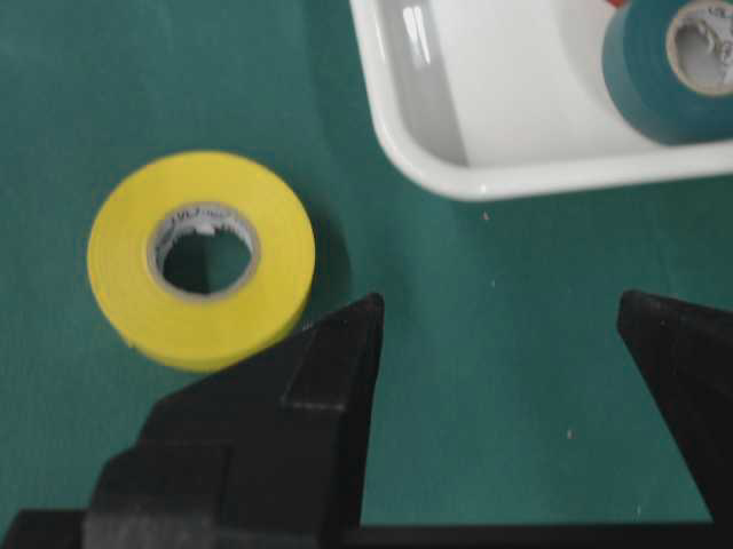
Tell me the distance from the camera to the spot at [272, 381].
The spot at [272, 381] has a depth from the camera of 0.101 meters.
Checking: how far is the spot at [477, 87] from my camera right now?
The spot at [477, 87] has a depth from the camera of 0.301 meters.
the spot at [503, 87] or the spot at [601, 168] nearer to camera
Looking at the spot at [503, 87] and the spot at [601, 168], the camera sits closer to the spot at [601, 168].
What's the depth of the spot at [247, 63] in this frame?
The spot at [247, 63] sits 0.296 meters from the camera.
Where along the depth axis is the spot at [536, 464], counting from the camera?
The camera sees the spot at [536, 464] at a depth of 0.256 meters.
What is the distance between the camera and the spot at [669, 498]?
The z-distance from the camera to the spot at [669, 498] is 0.257 meters.
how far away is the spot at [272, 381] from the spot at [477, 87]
The distance of the spot at [477, 87] from the spot at [272, 381] is about 0.229 meters.
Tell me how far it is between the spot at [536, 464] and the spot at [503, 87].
The 3D distance between the spot at [536, 464] and the spot at [503, 87] comes to 0.150 meters.
